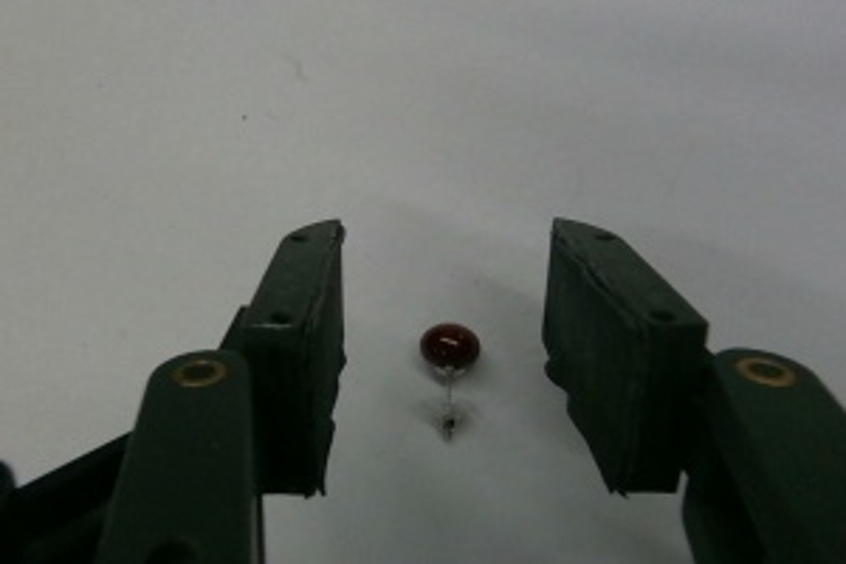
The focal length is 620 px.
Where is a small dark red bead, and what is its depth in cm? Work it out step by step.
Location: (449, 348)
Endpoints: (421, 346), (477, 346)
Apparent size = 477 - 421 = 56 px
Actual size ≈ 1.1 cm
Depth = focal length · actual size / apparent size = 620 · 1.1 / 56 = 12.2 cm
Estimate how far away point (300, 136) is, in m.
0.15
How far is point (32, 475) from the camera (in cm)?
12.5
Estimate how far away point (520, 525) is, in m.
0.11
